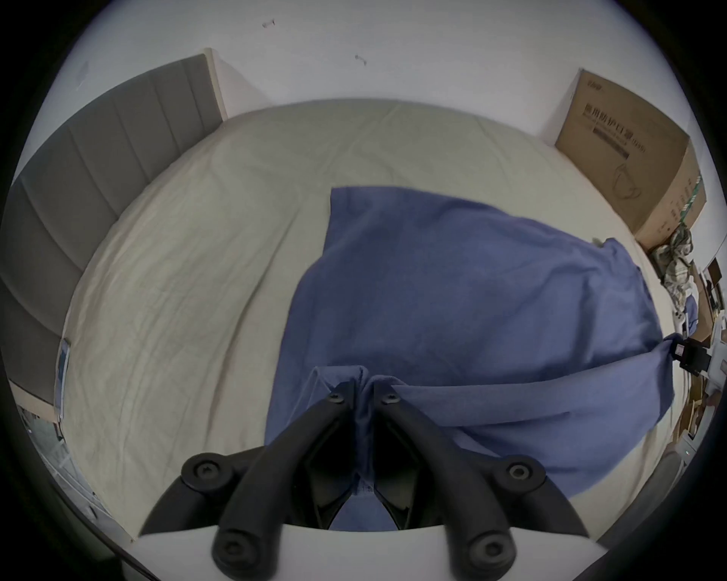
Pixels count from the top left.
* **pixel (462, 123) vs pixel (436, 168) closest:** Pixel (436, 168)
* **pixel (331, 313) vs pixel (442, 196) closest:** Pixel (331, 313)
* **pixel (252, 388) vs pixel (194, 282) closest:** Pixel (252, 388)
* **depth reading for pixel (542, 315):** 151 mm
